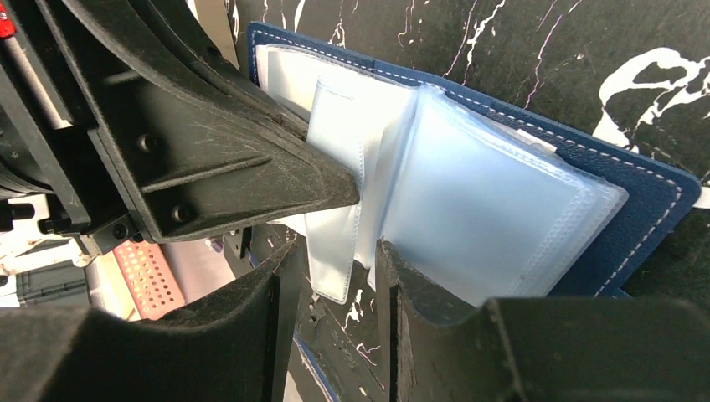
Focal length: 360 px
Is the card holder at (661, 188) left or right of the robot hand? Going by the photo, right.
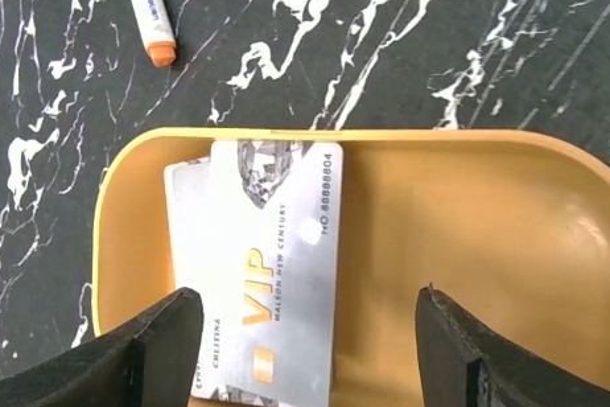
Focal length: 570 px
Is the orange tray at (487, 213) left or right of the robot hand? Going by the photo, right.
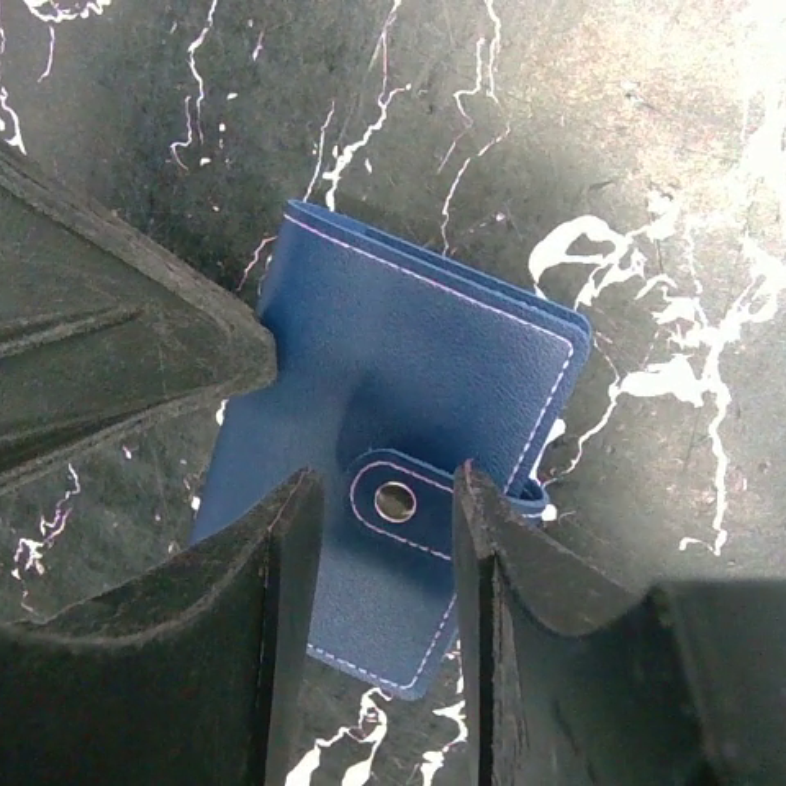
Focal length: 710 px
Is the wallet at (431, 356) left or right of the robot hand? Going by the photo, right.
